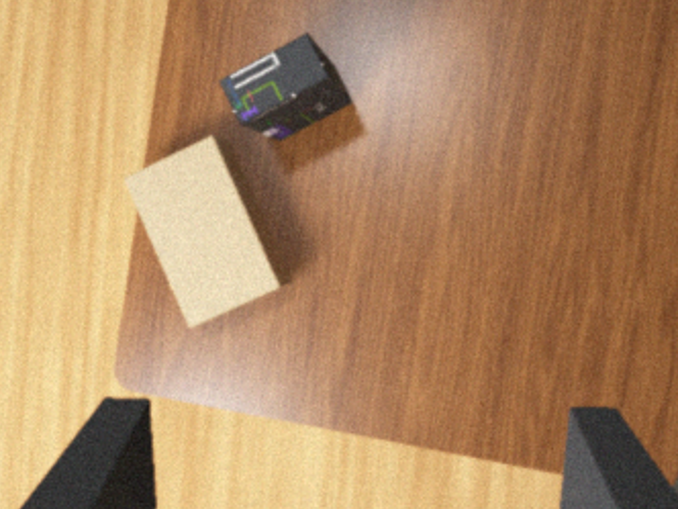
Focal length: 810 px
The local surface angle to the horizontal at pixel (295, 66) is 0 degrees.
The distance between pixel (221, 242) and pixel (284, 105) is 8.9 cm.
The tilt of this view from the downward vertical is 9 degrees.
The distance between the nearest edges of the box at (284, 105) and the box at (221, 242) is 2.6 cm.
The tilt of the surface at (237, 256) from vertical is 90 degrees.
